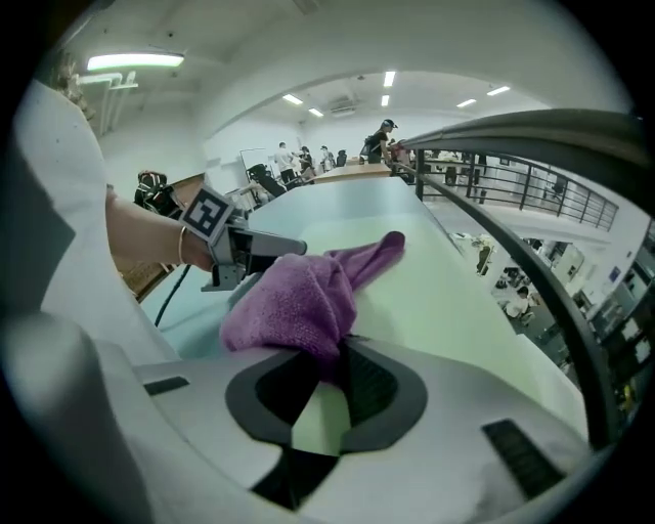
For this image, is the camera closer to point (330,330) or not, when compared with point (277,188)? Yep
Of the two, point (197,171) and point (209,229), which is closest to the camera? Point (209,229)
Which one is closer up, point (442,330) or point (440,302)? Point (442,330)
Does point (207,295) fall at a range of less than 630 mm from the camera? Yep
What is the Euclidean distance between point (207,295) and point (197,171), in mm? 3830 mm
